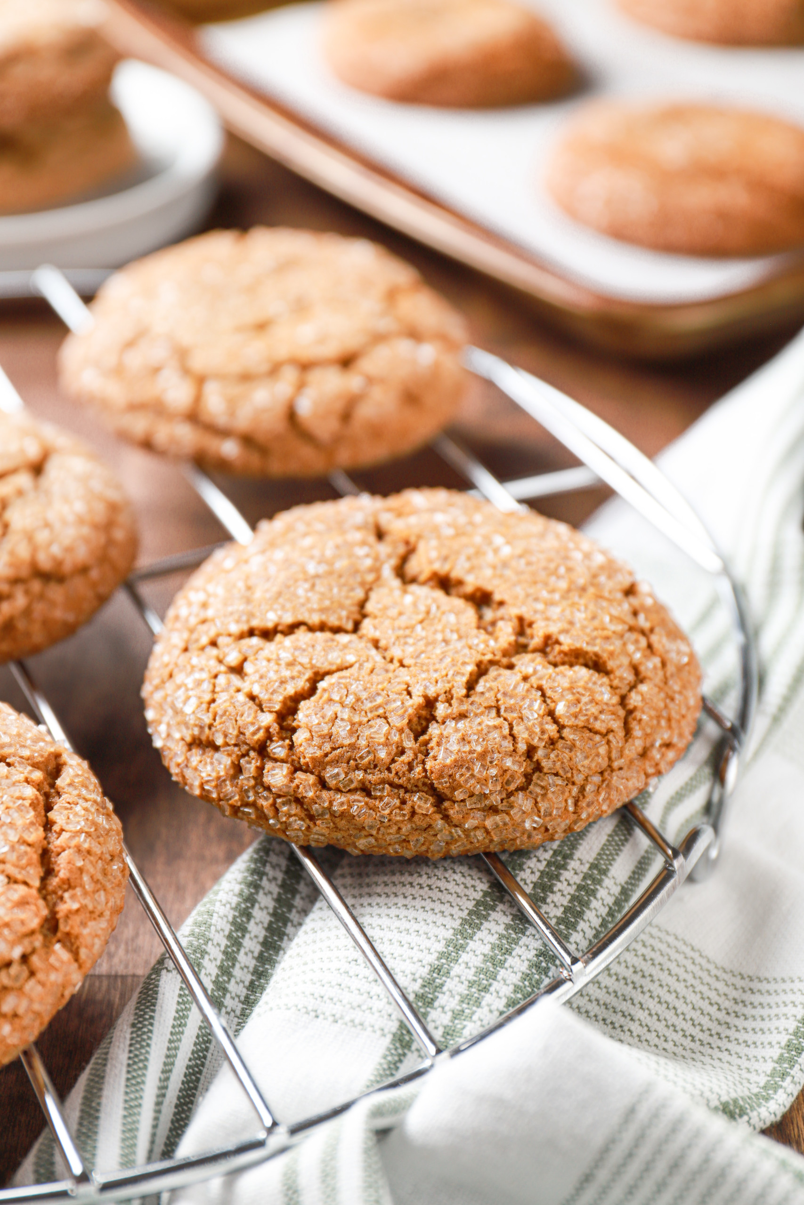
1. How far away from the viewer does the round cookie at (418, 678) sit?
21.4 centimetres
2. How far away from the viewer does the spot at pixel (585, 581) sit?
22.8 centimetres
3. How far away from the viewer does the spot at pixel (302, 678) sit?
21.4 centimetres
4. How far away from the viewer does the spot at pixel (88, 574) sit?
24.0 centimetres
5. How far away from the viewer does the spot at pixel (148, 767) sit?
23.7 centimetres
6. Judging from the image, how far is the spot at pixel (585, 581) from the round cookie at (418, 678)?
3.1 centimetres
